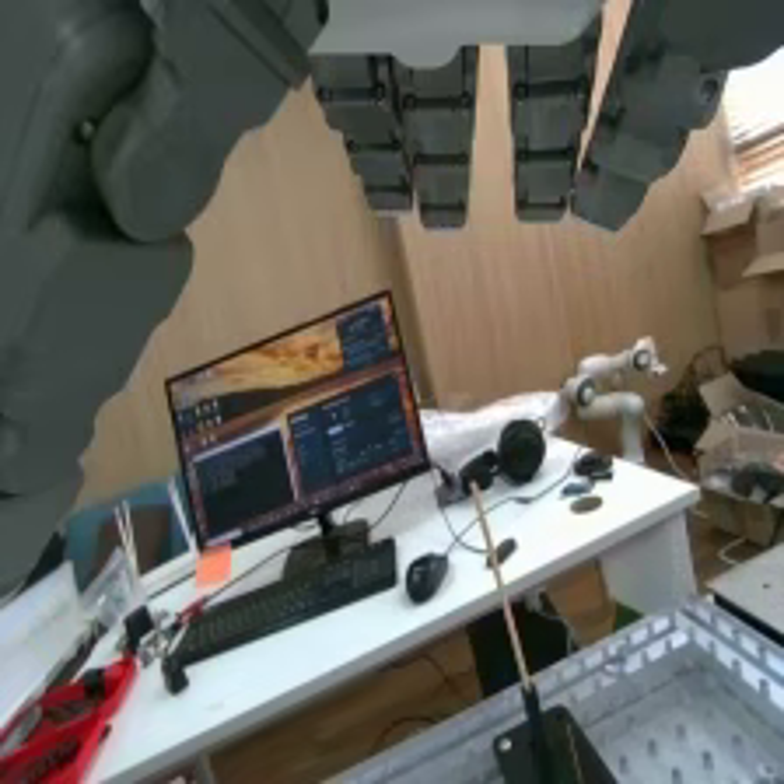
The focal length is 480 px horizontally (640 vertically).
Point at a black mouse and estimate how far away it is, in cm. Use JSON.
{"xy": [425, 575], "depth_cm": 77.7}
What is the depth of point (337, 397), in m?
1.050
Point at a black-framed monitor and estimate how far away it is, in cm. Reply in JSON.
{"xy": [316, 418], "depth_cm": 104.8}
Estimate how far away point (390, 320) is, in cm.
105.7
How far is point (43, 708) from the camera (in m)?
0.841
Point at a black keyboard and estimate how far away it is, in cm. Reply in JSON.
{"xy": [274, 607], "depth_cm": 89.2}
